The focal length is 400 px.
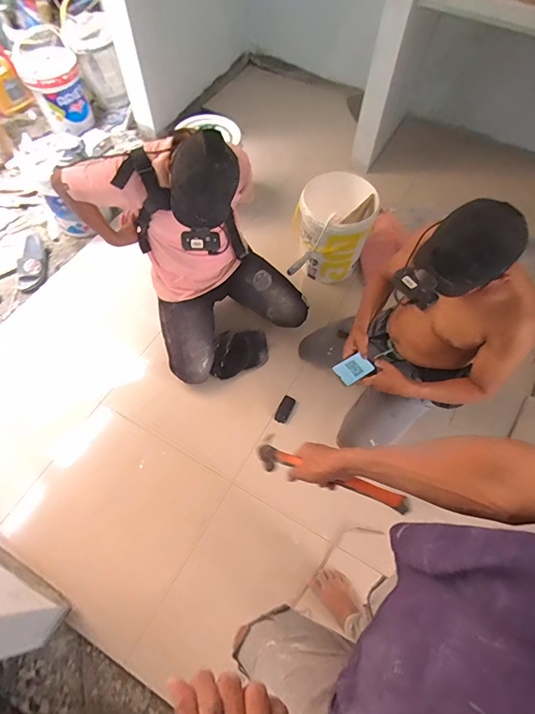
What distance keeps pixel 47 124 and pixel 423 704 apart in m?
2.900

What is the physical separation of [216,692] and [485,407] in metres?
1.442

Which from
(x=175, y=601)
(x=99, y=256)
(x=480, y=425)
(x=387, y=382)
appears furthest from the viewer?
(x=99, y=256)

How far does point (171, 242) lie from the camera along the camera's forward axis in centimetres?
129.2

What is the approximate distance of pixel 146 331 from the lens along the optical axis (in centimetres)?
225.9

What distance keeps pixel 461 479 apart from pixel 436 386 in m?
0.713

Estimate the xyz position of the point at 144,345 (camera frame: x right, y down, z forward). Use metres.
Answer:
(-0.705, -0.065, 2.303)

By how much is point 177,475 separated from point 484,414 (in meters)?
1.152

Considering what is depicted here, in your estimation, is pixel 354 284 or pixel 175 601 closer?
pixel 175 601

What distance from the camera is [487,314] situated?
3.239ft

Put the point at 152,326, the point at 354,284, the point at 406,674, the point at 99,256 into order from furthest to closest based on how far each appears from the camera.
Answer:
the point at 152,326 > the point at 99,256 > the point at 354,284 > the point at 406,674

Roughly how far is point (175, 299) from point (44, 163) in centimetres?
91.5

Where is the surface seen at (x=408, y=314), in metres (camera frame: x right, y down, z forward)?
(0.401, -0.121, 1.143)

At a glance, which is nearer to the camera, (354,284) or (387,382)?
(387,382)

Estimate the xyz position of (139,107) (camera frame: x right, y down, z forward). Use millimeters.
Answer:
(-662, -1286, 2080)

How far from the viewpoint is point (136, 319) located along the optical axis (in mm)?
2234

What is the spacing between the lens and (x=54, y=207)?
1.798m

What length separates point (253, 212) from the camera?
2078 mm

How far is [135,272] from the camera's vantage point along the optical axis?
6.739ft

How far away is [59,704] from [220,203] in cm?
145.6

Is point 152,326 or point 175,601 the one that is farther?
point 152,326

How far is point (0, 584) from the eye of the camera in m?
1.038

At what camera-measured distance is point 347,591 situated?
123.4 cm
